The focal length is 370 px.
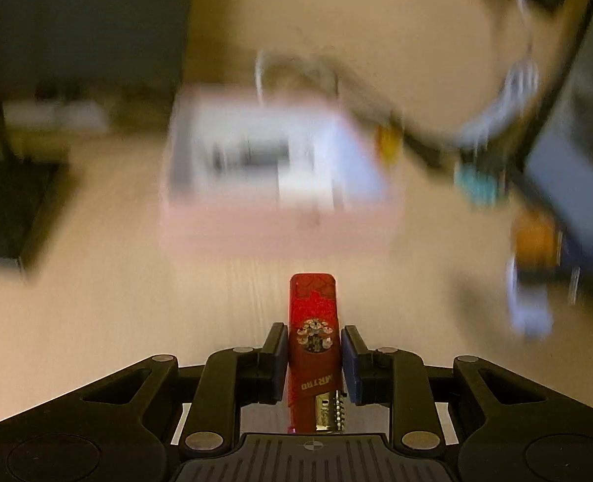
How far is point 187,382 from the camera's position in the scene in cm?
8.9

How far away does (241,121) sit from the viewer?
41.6cm

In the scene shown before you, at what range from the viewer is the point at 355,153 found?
1.286 ft

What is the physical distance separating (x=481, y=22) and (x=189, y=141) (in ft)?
1.517

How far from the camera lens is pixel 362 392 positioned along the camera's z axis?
9.5cm

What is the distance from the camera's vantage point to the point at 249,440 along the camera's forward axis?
0.062 meters

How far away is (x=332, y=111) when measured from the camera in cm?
42.8

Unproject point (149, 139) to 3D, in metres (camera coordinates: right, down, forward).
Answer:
(-0.184, -0.127, 0.424)

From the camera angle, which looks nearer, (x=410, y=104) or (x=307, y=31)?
(x=307, y=31)

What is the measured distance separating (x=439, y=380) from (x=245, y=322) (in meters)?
0.198

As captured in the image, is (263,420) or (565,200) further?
(565,200)

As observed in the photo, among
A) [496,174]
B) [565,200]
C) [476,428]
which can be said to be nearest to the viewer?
[476,428]

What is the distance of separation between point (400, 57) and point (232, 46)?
24.2cm

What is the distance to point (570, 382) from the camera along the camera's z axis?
0.895ft

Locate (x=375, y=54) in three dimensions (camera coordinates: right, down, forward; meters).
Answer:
(0.112, -0.269, 0.476)

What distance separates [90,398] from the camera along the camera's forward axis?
0.072 meters

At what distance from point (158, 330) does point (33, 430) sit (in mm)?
199

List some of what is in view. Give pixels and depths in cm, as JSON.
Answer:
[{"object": "red lighter", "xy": [312, 332], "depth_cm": 14.5}]
